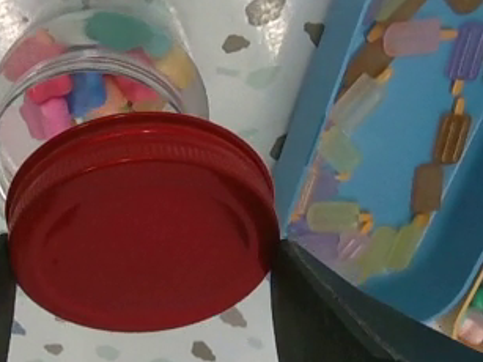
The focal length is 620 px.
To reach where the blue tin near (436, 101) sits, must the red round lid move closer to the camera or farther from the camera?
farther
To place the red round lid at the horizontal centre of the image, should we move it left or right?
right
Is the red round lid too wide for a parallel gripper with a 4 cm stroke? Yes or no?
yes
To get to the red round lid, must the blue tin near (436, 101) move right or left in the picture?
left
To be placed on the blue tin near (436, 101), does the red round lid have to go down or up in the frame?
up
